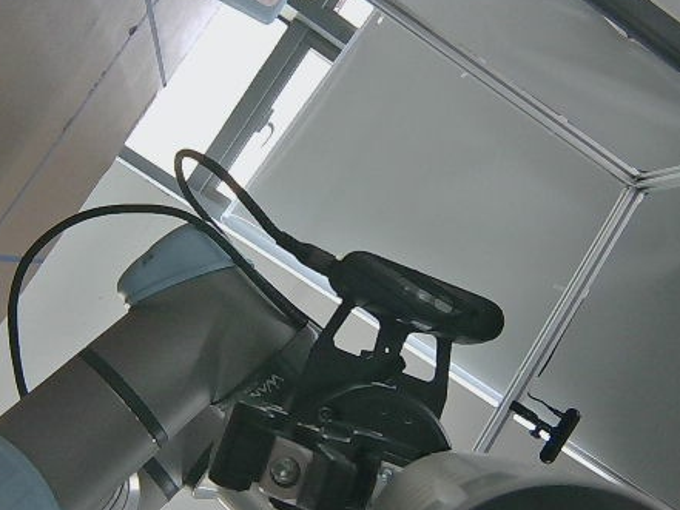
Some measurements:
[request] How far is point (244, 130) from where the picture was taken? Tell me briefly.
[reply] It's 279.9 cm away.
[request] How far is point (111, 342) away from point (80, 199)? Tell me briefly.
[reply] Close to 89.1 cm.
[request] I'm trying to figure out if point (242, 483) or point (2, 245) is closer to the camera. Which? Tell me briefly.
[reply] It looks like point (242, 483) is nearer.
[request] Estimate how far from the lens point (447, 136) is. Tell me briefly.
[reply] Approximately 278.5 cm.
[request] Estimate the real-world distance between point (242, 483) and point (244, 130). Tell me briefly.
[reply] Straight line: 263.6 cm.
[request] Okay, point (80, 199) versus point (201, 319): which one's closer to the camera? Tell me briefly.
[reply] Point (201, 319).
